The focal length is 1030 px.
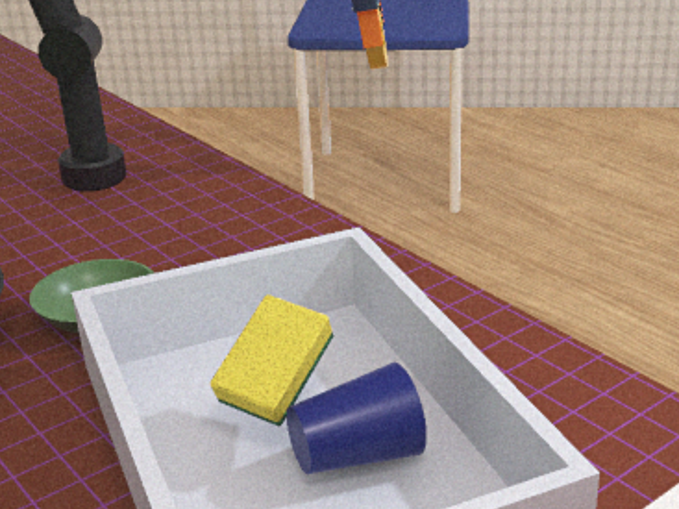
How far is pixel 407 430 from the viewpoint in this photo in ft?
2.380

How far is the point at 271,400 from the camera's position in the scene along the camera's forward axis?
2.399ft

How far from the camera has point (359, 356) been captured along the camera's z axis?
34.94 inches

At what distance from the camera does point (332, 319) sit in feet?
3.094

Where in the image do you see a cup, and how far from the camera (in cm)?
[359, 422], 71.8 cm

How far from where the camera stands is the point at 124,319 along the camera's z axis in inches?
34.58

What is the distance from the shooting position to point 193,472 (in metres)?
0.763

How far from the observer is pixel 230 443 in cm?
79.1

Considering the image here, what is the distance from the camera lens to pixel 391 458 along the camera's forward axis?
73.9 cm

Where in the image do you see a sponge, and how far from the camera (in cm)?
(272,360), 75.1 cm
